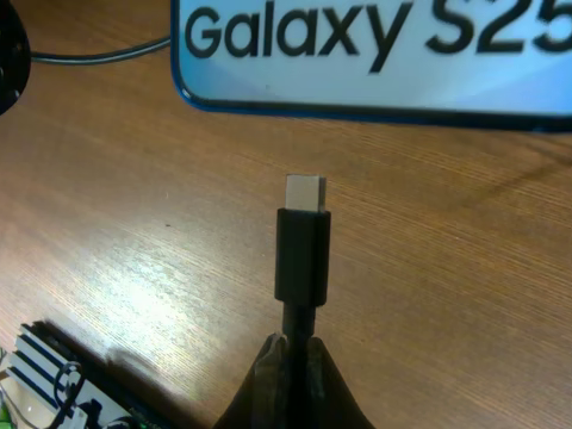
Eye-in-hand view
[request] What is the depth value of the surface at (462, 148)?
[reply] 276 mm.
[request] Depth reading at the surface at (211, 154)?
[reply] 368 mm.
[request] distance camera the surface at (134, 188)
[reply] 405 mm.
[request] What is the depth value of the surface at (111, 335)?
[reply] 405 mm.
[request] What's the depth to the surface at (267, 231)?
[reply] 338 mm.
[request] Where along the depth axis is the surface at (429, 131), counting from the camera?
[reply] 287 mm.
